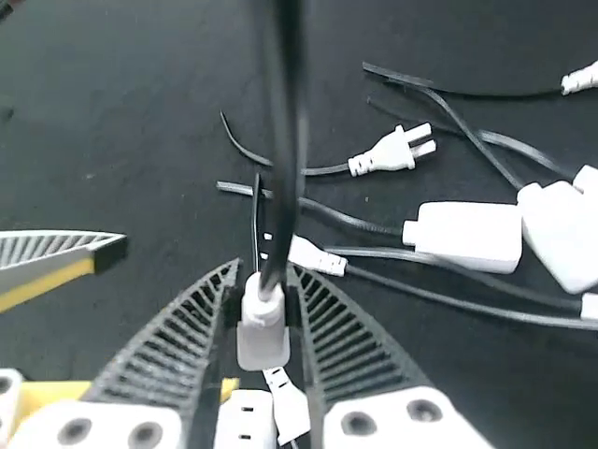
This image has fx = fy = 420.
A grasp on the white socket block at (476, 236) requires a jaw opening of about 1.3 inches.
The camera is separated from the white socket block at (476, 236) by 8.5 inches.
